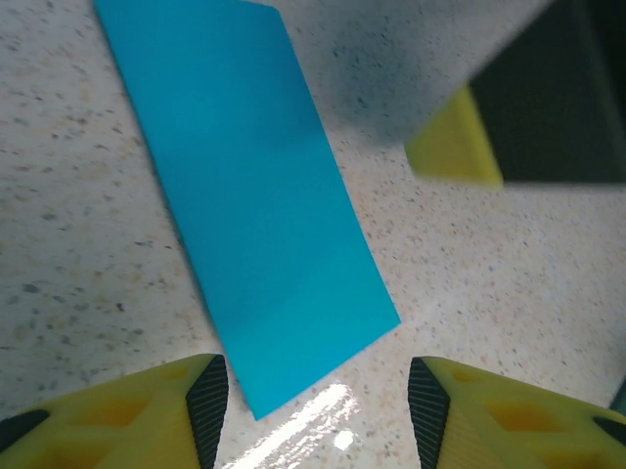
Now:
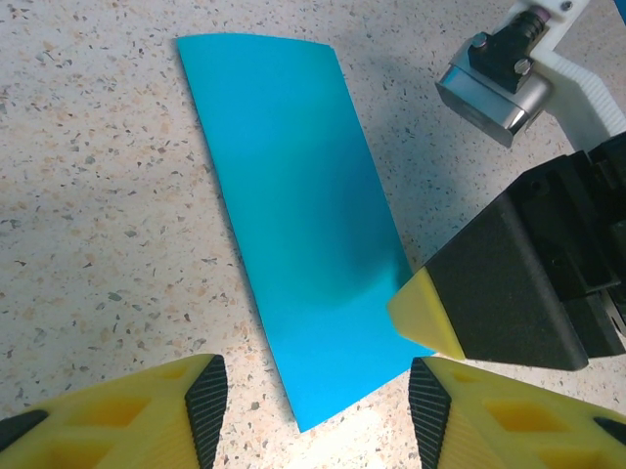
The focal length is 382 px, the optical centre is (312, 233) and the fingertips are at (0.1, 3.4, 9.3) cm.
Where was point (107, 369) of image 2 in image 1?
[24, 371]
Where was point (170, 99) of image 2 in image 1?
[90, 62]
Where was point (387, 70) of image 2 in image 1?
[338, 36]
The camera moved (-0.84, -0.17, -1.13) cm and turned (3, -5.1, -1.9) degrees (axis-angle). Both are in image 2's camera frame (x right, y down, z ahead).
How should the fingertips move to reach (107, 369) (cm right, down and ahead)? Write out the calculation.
In image 1: (24, 371)
Lens distortion: small
With the camera's turn undone = (24, 371) rotated by (-3, 5.1, 1.9) degrees = (65, 376)
Parallax in x = 65 − 107 = -42 px
Pixels from centre = 65 − 312 = -247 px
Depth = (focal length × move right − pixels from centre × move ahead) / parallax = (382 × (-0.84) − (-247) × (-1.13)) / (-42) = (-320.88 − 279.11) / (-42) = -599.99 / (-42) = 14.3 cm
Right of the camera ≈ -7.8 cm
Down from the camera ≈ 5.2 cm
From the fingertips = (right, down, depth) − fingertips = (-7.8, 5.2, 14.3) − (0.1, 3.4, 9.3) = (-7.9, 1.8, 5.0) cm
Between the fingers? no
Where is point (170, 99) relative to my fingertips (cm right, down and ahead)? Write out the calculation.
In image 1: (90, 62)
Lens distortion: small
With the camera's turn undone = (90, 62) rotated by (-3, 5.1, 1.9) degrees = (142, 86)
Parallax in x = 142 − 170 = -28 px
Pixels from centre = 142 − 312 = -170 px
Depth = (focal length × move right − pixels from centre × move ahead) / parallax = (382 × (-0.84) − (-170) × (-1.13)) / (-28) = (-320.88 − 192.1) / (-28) = -512.98 / (-28) = 18.3 cm
Right of the camera = (x − centre x) × depth / focal length = (170 − 312) × 18.3 / 382 = -6.8 cm
Down from the camera = (y − centre y) × depth / focal length = (99 − 233) × 18.3 / 382 = -6.4 cm
From the fingertips = (right, down, depth) − fingertips = (-6.8, -6.4, 18.3) − (0.1, 3.4, 9.3) = (-6.9, -9.8, 9.0) cm
Between the fingers? no
